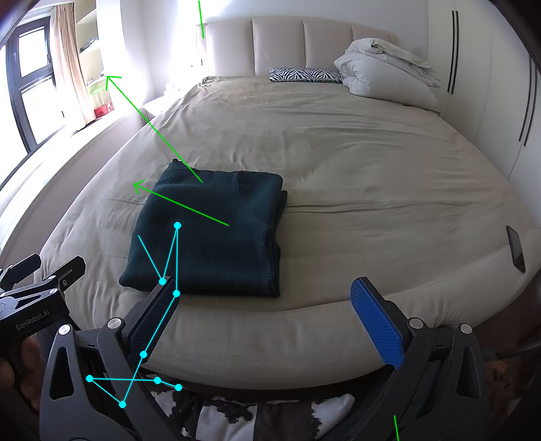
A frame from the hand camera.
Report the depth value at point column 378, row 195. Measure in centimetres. 39.9 cm.
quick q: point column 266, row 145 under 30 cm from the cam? no
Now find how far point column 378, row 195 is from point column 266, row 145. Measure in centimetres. ~33.1 cm
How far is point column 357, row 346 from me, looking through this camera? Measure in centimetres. Approximately 20.6 cm.
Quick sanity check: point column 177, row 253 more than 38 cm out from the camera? no
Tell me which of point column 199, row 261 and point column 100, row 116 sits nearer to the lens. Closer: point column 199, row 261
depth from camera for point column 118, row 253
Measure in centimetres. Depth: 31.3 cm.
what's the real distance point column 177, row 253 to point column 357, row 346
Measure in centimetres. They're about 27.4 cm apart.
